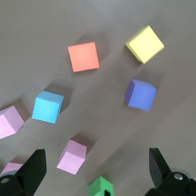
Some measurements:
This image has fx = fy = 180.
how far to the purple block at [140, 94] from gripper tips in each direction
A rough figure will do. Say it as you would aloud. ninety-four millimetres to the right, ten millimetres up, two hundred eighty-four millimetres forward
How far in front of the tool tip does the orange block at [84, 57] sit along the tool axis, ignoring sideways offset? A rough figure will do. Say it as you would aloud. two hundred sixty-three millimetres
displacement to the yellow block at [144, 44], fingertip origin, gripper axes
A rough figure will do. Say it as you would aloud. ninety-six millimetres to the right, one hundred thirty-two millimetres up, two hundred sixty-one millimetres forward
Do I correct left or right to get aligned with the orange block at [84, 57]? left
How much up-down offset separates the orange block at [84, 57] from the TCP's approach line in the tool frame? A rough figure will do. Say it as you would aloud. one hundred three millimetres up
